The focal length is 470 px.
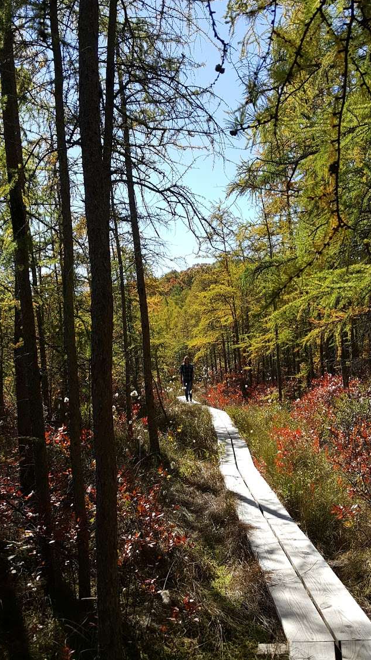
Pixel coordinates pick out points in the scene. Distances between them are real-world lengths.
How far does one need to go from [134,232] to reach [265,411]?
783 cm

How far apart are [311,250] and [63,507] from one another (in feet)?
17.0

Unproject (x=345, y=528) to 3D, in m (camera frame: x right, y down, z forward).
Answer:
(2.24, 2.79, 6.40)

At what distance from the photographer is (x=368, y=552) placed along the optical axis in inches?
221

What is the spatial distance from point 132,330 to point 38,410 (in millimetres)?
10589

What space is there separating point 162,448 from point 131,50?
907 centimetres

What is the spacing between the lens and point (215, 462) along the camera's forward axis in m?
10.7

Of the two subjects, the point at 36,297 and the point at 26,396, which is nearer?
the point at 36,297

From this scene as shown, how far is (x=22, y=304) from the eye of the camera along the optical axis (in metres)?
5.29

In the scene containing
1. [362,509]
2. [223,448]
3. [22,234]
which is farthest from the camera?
[223,448]

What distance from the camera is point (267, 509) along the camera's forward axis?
6.94m

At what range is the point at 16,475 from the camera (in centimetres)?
720

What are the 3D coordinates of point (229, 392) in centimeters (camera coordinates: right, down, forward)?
(234, 340, 2515)

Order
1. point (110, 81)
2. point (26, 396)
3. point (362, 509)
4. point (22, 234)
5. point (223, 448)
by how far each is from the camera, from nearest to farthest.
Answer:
1. point (110, 81)
2. point (22, 234)
3. point (362, 509)
4. point (26, 396)
5. point (223, 448)

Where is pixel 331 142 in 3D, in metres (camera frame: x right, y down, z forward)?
(0.64, -0.81, 2.15)

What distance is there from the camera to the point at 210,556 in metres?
6.08

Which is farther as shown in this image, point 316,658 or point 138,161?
point 138,161

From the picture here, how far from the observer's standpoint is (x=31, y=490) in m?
6.78

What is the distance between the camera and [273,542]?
570 centimetres

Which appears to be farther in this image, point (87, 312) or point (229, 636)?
point (87, 312)

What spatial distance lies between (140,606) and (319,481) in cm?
409

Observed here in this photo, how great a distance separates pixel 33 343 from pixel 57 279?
4165 mm

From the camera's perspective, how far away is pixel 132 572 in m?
5.29
